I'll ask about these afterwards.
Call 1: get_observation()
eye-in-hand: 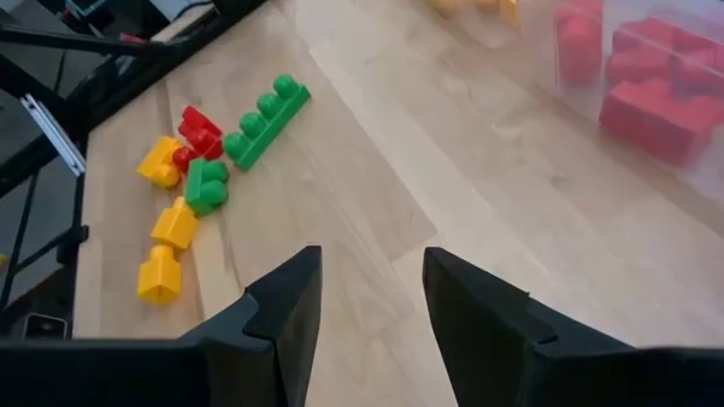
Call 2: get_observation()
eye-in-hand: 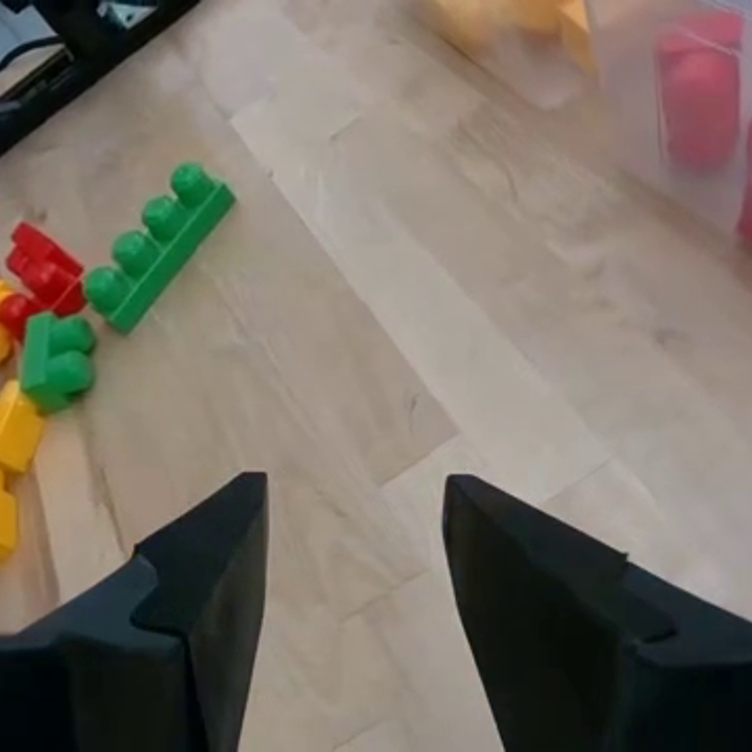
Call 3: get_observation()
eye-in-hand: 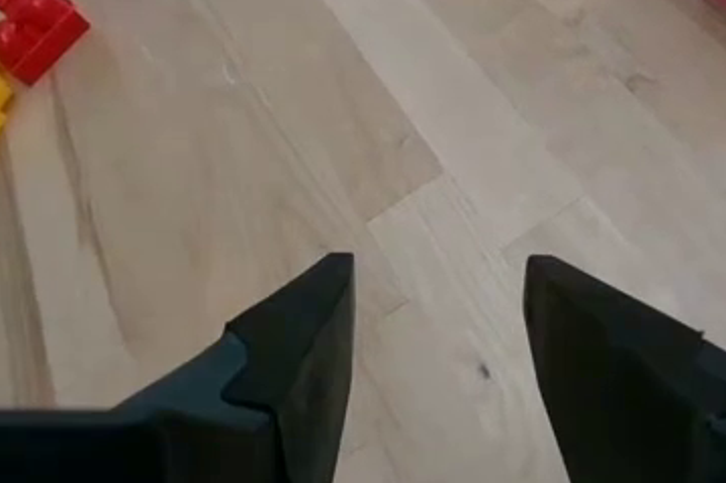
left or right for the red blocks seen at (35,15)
left

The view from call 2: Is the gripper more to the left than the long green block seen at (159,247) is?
no

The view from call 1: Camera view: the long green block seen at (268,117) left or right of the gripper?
left

